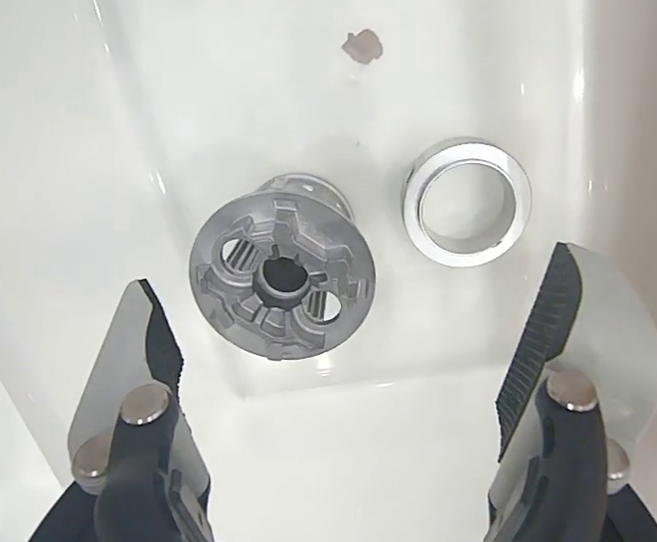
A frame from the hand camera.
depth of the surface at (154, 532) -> The camera is separated from the surface at (154, 532) by 70 mm.
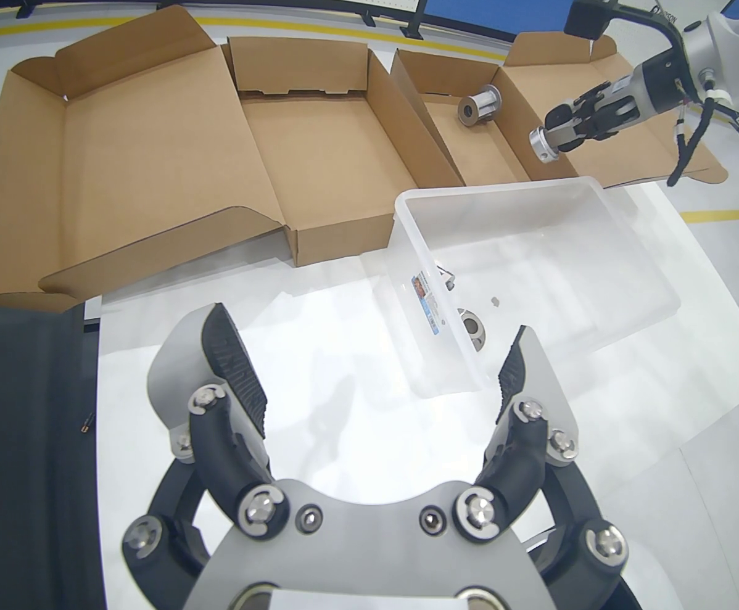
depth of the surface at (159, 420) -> The camera is separated from the surface at (159, 420) by 237 mm.
